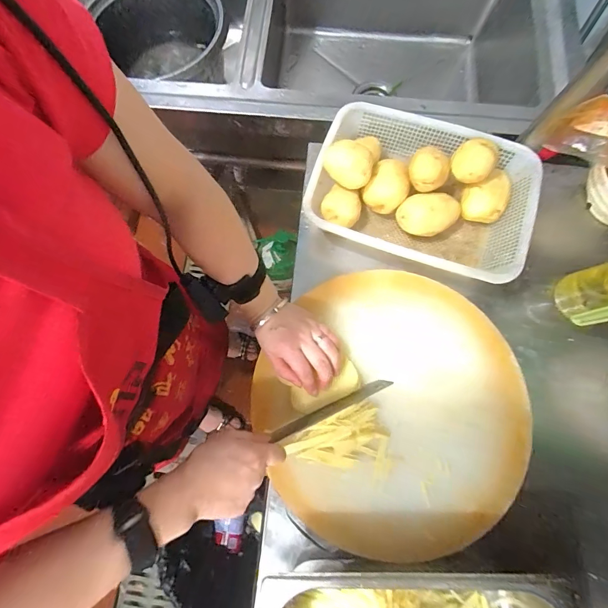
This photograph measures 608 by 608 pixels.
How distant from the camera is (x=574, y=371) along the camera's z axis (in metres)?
0.499

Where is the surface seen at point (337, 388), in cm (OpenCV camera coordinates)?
(4.2, 10.8, 46.6)

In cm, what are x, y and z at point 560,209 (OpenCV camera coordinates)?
(41.2, -15.5, 58.6)

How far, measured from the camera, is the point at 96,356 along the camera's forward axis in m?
0.214

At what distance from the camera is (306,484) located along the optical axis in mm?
449

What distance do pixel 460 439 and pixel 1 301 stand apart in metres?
0.481

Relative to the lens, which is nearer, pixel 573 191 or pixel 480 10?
pixel 573 191

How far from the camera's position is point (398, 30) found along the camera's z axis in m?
1.056

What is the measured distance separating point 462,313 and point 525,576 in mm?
278

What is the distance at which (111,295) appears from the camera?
0.204 meters

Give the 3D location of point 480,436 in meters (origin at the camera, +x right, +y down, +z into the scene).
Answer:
(0.216, 0.162, 0.457)

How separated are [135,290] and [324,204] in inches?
14.03

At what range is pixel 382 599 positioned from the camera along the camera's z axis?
1.418 ft

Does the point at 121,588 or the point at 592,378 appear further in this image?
the point at 121,588

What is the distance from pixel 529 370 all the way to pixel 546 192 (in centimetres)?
29.9

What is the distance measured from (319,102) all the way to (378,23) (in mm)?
708

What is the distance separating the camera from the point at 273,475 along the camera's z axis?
0.448 meters

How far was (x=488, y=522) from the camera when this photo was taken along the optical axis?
44.1 centimetres

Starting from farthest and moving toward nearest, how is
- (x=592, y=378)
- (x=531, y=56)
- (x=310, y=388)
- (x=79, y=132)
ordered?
(x=531, y=56) → (x=592, y=378) → (x=310, y=388) → (x=79, y=132)

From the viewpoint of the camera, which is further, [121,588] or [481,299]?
[121,588]

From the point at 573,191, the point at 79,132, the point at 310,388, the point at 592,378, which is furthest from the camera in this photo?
the point at 573,191

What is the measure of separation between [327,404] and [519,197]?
41.0 cm

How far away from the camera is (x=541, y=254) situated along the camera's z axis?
56.8 centimetres
